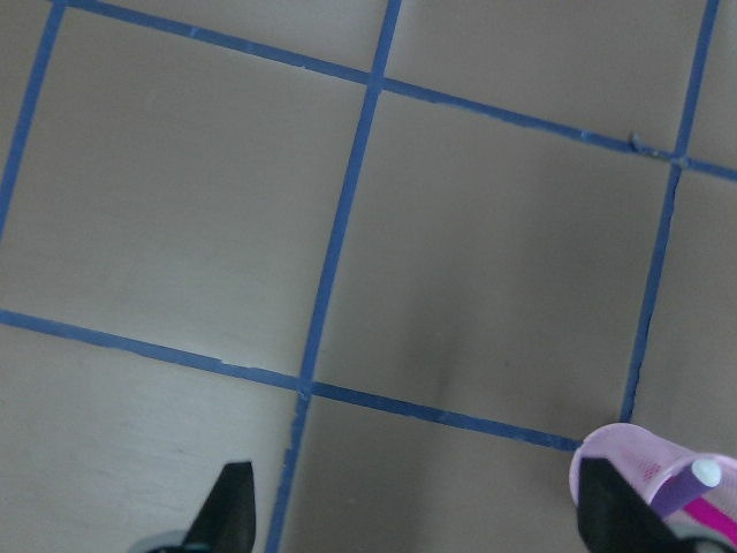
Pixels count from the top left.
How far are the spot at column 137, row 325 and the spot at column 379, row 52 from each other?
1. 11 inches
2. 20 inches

1. 11 inches

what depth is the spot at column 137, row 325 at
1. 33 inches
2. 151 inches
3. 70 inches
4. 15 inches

4. 15 inches

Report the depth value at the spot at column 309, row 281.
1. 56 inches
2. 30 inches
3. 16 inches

3. 16 inches

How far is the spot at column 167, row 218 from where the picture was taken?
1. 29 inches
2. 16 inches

2. 16 inches

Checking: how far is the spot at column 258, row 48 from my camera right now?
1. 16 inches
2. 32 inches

1. 16 inches

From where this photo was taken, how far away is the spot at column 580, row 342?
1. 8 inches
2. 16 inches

2. 16 inches

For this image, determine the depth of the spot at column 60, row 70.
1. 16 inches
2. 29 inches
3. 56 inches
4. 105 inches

1. 16 inches

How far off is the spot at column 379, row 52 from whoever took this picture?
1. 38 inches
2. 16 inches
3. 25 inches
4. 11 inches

2. 16 inches

